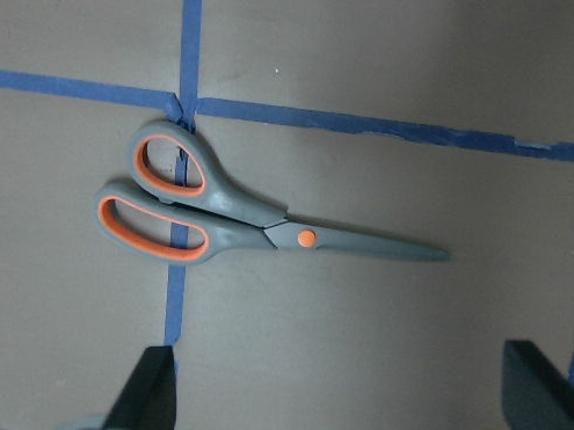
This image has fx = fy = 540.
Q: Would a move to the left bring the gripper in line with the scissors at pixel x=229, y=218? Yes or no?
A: Yes
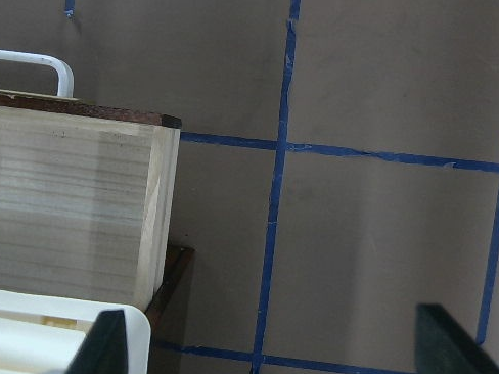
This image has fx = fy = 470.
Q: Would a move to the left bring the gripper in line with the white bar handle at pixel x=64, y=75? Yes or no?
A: Yes
